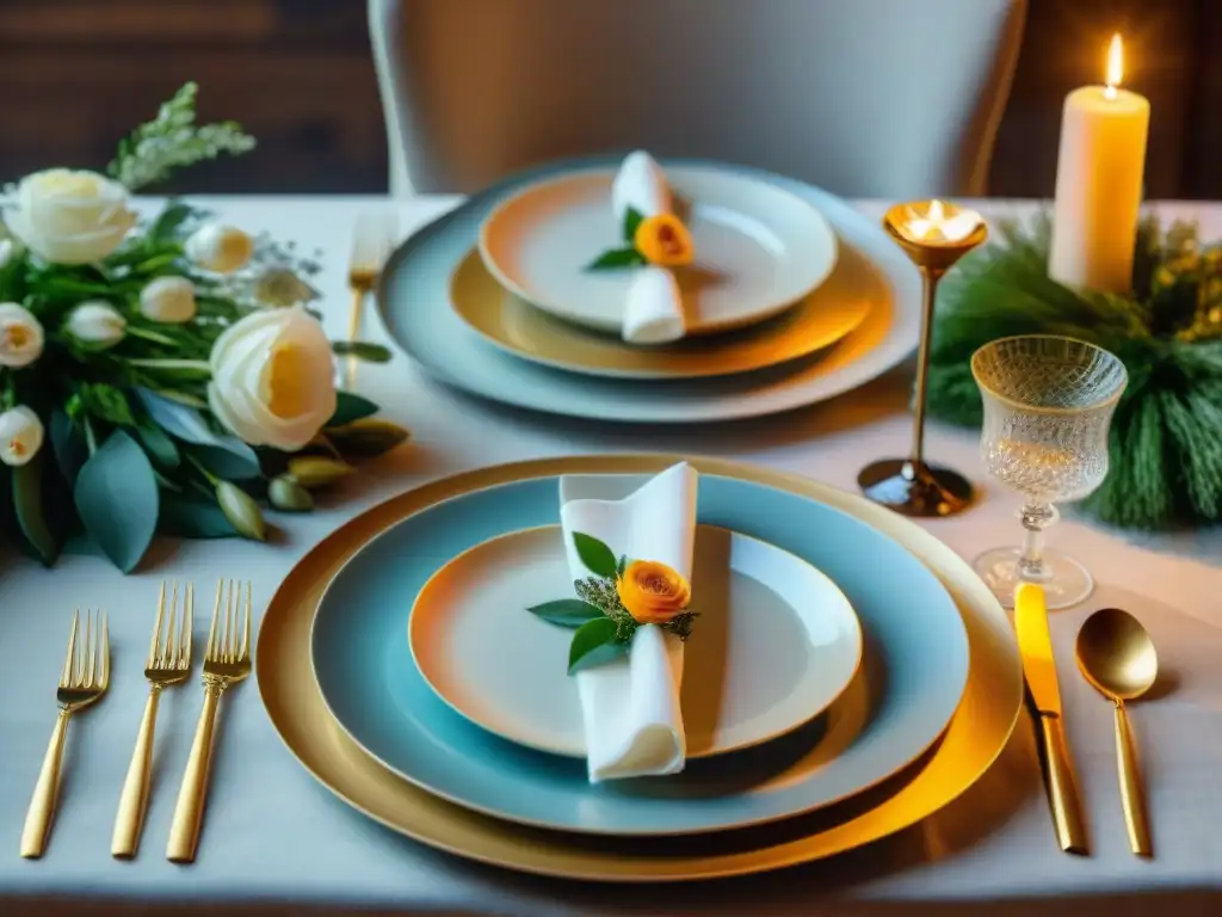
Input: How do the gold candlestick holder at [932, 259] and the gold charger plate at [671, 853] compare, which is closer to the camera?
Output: the gold charger plate
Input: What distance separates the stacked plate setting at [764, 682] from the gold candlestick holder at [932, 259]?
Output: approx. 23.9 cm
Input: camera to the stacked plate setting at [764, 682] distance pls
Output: approx. 99.8 cm
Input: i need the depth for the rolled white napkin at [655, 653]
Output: approx. 97.2 cm
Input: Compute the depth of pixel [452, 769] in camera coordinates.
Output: approx. 95.1 cm
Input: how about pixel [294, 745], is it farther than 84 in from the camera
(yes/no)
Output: no
